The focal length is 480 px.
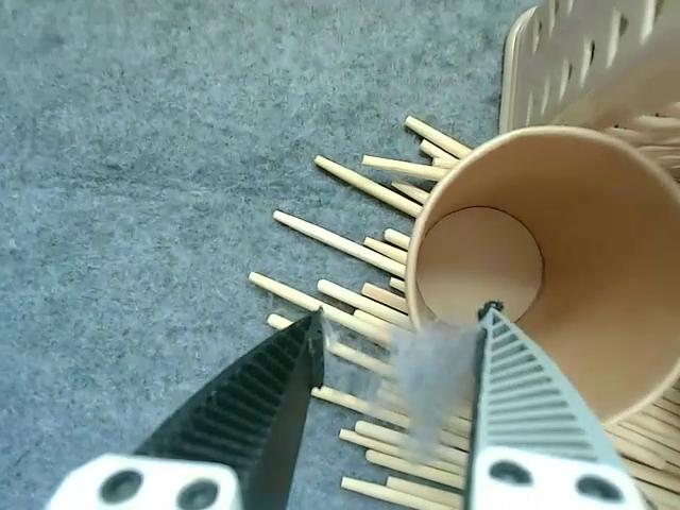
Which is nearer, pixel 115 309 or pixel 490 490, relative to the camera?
pixel 490 490

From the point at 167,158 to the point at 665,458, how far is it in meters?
0.25

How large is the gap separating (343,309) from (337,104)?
9.1 cm

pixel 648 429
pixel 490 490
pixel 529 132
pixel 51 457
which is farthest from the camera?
pixel 51 457

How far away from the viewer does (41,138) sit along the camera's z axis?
0.731 ft

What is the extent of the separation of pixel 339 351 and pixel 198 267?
0.244 ft

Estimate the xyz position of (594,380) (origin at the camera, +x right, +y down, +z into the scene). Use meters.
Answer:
(0.071, 0.035, 0.134)

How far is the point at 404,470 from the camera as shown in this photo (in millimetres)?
213

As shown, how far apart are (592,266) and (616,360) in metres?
0.04

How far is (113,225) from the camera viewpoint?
221 millimetres

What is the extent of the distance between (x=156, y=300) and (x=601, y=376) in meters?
0.18

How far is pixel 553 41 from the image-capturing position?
6.35 inches

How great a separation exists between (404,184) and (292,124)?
5.6cm

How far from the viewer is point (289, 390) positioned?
0.351 feet

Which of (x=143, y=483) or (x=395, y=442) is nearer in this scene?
(x=143, y=483)

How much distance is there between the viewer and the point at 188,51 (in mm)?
217

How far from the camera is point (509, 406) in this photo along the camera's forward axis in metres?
0.09

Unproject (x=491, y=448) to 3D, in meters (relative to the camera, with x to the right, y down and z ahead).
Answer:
(0.026, 0.033, 0.081)

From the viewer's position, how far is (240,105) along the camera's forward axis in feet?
0.71

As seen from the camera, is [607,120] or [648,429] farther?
[648,429]

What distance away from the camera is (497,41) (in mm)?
208

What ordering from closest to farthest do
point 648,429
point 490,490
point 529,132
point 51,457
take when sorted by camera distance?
point 490,490, point 529,132, point 648,429, point 51,457

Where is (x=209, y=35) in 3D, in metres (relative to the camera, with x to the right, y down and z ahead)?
(-0.058, -0.098, 0.217)
